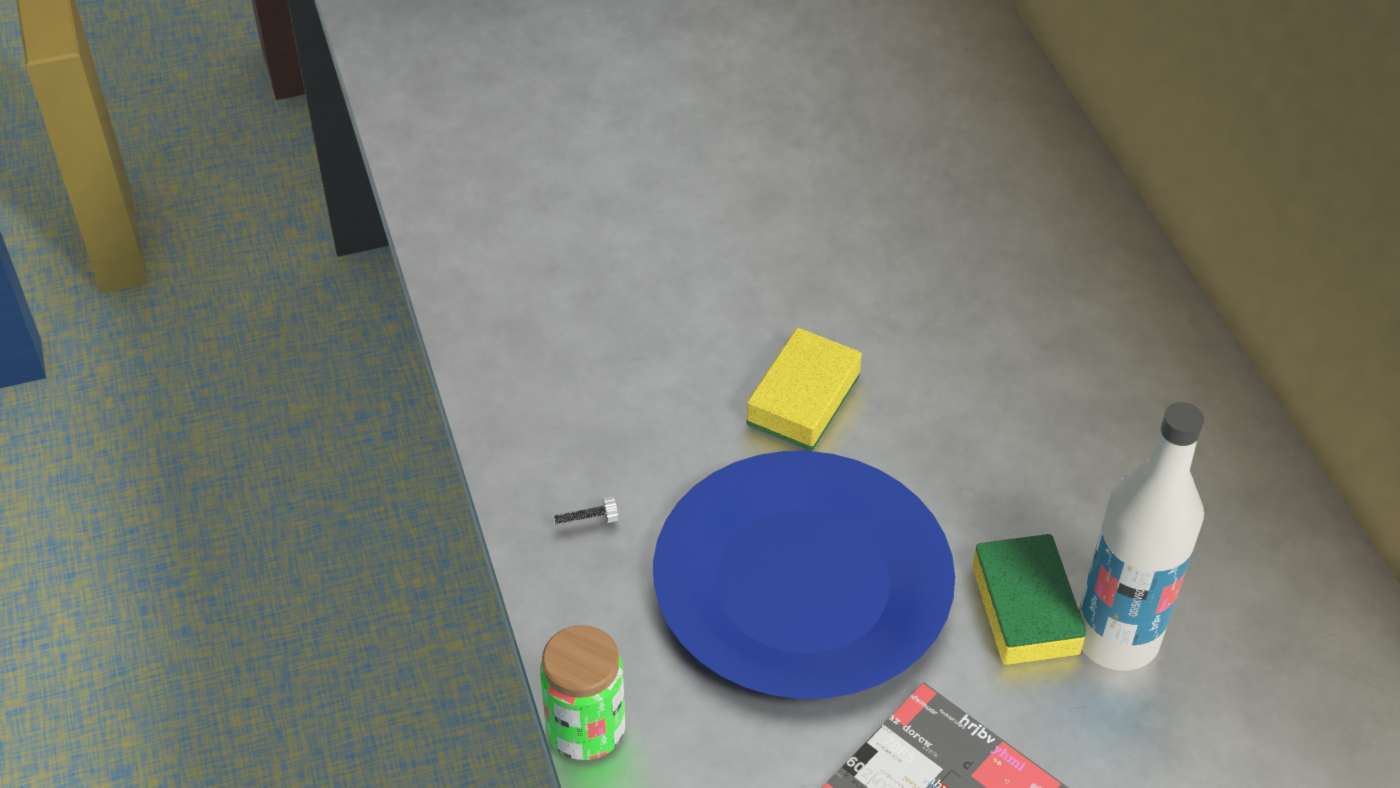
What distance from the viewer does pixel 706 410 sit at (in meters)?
1.89

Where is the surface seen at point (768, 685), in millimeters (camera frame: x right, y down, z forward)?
(58, 249, 1671)

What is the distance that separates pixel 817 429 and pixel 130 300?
1.59 meters

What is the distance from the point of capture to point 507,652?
8.710ft

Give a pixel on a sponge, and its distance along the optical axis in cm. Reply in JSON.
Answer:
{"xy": [803, 388], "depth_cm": 186.6}

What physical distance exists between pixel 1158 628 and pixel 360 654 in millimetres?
1310

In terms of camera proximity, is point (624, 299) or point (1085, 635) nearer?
point (1085, 635)

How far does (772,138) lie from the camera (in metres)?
2.15

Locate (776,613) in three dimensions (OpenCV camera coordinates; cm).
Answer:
(6.8, 19.5, 173.7)

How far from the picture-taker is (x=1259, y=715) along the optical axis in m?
1.68

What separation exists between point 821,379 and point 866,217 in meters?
0.27

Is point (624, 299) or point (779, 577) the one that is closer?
point (779, 577)

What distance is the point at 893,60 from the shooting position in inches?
87.82

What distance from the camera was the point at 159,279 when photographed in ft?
10.17

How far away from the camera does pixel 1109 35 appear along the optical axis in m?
2.07

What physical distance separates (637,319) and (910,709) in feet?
1.70

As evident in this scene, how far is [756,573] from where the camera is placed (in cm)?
176.5
